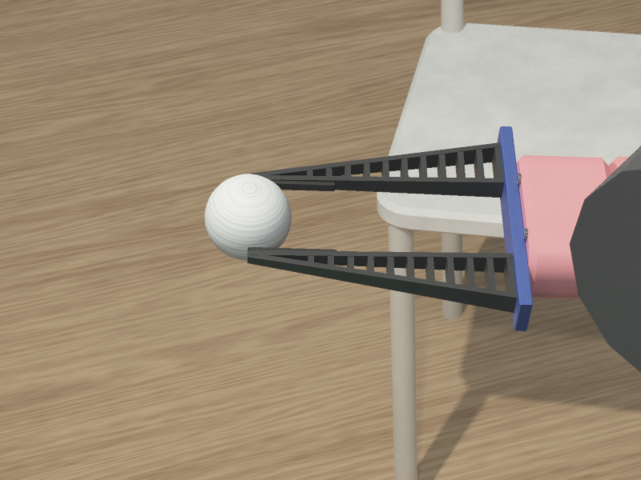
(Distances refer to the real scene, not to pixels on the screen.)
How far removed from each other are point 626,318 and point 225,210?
0.231 metres

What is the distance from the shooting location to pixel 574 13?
10.576ft

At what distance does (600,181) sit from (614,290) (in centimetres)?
20.1

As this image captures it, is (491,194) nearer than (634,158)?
No

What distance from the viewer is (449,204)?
197.1 centimetres

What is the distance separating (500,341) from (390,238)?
541mm

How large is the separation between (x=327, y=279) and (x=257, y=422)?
318mm

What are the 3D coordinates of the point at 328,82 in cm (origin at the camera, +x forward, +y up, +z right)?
(306.8, 26.6, 1.3)

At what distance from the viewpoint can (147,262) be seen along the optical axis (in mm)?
2680

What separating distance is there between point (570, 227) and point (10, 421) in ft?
5.559

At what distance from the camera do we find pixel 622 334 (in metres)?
0.650

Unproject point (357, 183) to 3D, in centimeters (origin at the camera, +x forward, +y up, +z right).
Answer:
(84.9, 2.6, 1.7)

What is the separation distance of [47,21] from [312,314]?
999 mm

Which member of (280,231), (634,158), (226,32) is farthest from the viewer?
(226,32)

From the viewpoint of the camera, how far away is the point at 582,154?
2037 mm

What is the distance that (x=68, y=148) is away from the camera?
2938mm

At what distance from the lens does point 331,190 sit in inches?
33.40

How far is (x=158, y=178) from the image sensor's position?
9.370 ft

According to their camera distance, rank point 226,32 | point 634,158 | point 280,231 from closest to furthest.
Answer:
1. point 634,158
2. point 280,231
3. point 226,32

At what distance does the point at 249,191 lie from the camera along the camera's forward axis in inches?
32.14

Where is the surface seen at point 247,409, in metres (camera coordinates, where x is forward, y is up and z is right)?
(2.407, -0.225, -0.096)

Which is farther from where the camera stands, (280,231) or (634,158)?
(280,231)
